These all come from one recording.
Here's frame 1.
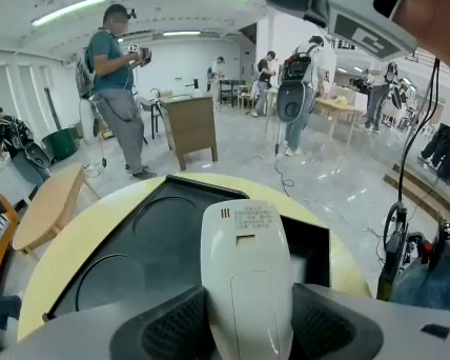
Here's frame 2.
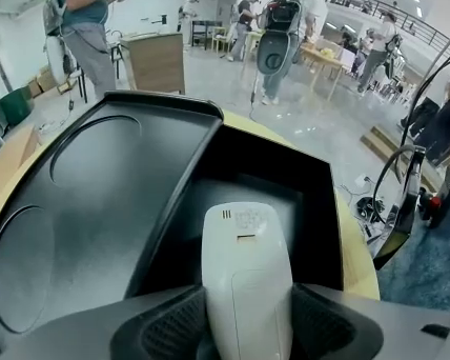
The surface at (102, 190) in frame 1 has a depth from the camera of 1.71m.
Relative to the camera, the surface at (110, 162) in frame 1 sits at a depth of 2.29m.
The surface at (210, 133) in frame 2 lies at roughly 0.13m from the camera.
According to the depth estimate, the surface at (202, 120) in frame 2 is 0.14m from the camera.
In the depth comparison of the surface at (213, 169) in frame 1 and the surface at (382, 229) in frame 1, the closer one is the surface at (382, 229) in frame 1.
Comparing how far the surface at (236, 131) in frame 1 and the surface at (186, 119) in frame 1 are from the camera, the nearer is the surface at (186, 119) in frame 1.
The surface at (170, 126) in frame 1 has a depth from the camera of 1.65m.
